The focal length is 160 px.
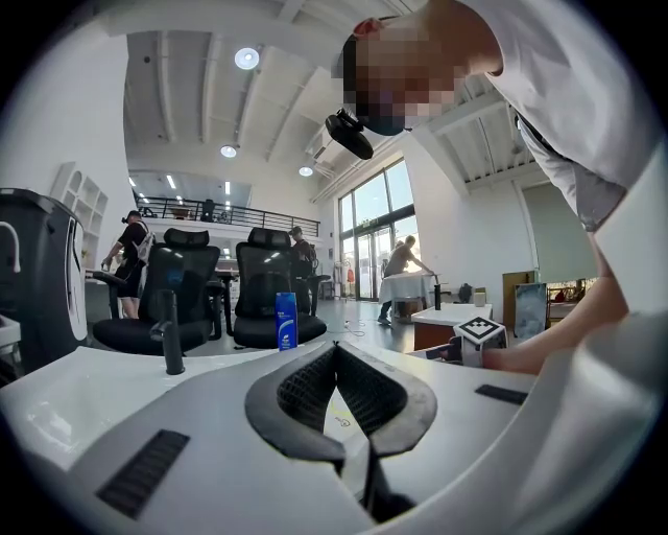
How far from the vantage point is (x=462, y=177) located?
2.313 m

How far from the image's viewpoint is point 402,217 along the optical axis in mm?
4297

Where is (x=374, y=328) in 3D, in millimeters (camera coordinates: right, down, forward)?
(618, 897, 2192)

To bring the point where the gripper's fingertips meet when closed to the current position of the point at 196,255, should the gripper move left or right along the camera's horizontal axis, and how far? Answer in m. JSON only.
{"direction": "left", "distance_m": 0.980}

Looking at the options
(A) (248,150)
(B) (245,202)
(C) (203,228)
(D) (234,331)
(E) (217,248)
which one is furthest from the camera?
(B) (245,202)

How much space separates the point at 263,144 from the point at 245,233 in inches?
141.52

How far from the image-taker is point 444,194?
3.018 metres

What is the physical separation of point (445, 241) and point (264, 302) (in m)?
3.715

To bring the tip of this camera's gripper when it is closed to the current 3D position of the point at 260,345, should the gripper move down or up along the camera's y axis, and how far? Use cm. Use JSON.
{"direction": "down", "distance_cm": 31.3}

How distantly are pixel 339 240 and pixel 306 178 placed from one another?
346.7cm

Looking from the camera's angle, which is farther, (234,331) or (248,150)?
(248,150)

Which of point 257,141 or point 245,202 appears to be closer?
point 257,141

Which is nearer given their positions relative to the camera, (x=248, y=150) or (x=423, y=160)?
(x=423, y=160)

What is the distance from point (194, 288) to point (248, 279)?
0.382 metres

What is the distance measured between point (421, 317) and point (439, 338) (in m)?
0.157

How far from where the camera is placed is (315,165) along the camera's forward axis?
5326 mm

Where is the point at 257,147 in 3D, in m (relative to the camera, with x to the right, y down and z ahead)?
(-2.962, -4.755, 5.035)

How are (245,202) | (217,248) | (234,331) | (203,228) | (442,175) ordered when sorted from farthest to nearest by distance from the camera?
(245,202), (203,228), (442,175), (217,248), (234,331)

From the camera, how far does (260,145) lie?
4.966 metres

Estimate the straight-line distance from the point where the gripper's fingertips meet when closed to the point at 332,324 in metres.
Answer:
2.526

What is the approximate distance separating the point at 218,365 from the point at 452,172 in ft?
10.894

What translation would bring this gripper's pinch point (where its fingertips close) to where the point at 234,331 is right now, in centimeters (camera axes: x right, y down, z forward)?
(-48.6, 26.1, 56.1)

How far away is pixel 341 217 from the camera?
6481 mm

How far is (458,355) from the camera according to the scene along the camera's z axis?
19.6 cm

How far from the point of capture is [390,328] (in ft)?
7.117

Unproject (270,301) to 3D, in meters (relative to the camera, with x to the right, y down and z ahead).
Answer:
(-0.463, 0.256, 1.138)

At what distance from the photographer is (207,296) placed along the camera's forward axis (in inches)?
34.22
